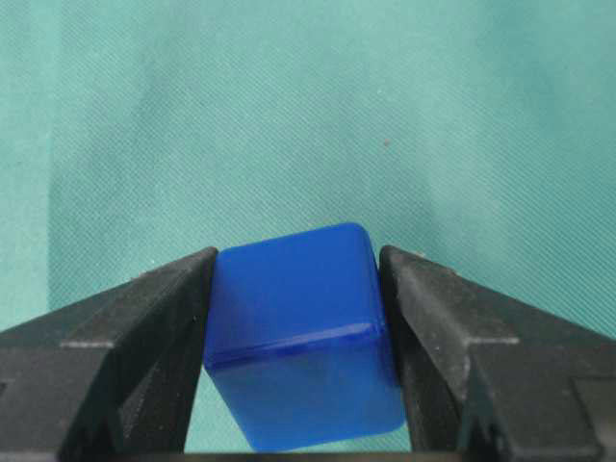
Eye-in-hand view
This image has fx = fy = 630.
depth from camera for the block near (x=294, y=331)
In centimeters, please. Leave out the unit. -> 13
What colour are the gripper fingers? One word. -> Black
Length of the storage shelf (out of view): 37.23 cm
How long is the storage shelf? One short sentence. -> The storage shelf is 37.23 cm long.
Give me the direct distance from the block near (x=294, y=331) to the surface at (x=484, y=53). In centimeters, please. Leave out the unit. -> 14
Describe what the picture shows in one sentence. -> Two black gripper fingers are on either side of a blue block, above a pale green cloth surface.
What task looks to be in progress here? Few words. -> Grasping a blue block
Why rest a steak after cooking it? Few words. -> So it keeps its juices
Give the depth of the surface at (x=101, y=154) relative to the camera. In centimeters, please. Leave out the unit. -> 23
